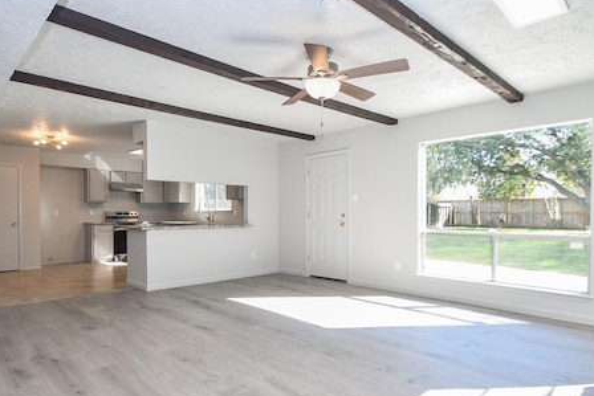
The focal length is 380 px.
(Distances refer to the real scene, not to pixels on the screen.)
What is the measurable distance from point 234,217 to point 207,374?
418cm

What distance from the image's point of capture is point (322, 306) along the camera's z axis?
453 cm

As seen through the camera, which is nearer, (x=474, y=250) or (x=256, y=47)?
(x=256, y=47)

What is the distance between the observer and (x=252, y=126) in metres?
5.61

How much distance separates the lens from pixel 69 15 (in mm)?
2399

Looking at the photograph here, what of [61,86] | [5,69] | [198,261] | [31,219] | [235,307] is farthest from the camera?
[31,219]

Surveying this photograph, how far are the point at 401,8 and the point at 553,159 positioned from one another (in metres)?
3.03

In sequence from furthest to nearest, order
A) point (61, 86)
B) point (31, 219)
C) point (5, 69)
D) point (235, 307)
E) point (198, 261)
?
point (31, 219) > point (198, 261) > point (235, 307) > point (61, 86) > point (5, 69)

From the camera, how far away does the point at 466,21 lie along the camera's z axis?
2.64 meters

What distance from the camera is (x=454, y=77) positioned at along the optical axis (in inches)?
147

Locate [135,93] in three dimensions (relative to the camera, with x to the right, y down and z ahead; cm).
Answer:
(-176, -113, 413)

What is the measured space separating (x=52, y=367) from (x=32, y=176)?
583 centimetres

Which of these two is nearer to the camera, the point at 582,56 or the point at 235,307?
the point at 582,56

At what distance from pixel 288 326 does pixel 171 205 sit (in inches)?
203

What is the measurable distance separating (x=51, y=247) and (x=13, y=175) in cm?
165

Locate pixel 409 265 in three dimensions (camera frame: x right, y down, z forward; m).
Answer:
(1.55, 0.95, 5.24)

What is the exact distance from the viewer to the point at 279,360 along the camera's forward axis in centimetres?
287

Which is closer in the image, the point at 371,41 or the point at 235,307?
the point at 371,41

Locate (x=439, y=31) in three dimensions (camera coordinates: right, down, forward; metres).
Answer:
(1.01, -1.18, 2.74)

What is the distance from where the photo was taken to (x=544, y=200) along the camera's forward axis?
14.1 feet

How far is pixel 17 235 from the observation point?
7.08 meters

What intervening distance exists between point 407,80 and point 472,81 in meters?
0.67

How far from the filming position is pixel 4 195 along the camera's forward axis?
6.94 m
